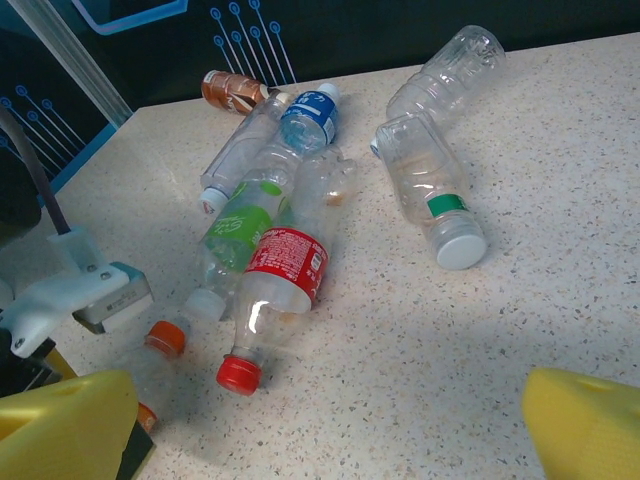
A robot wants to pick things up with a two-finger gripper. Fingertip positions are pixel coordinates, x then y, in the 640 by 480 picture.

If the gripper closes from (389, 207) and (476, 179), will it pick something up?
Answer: Yes

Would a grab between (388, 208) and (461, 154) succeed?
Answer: Yes

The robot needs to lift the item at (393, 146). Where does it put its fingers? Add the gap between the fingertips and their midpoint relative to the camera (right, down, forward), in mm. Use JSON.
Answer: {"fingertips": [[384, 201], [475, 171]], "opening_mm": 82, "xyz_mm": [95, -50, 344]}

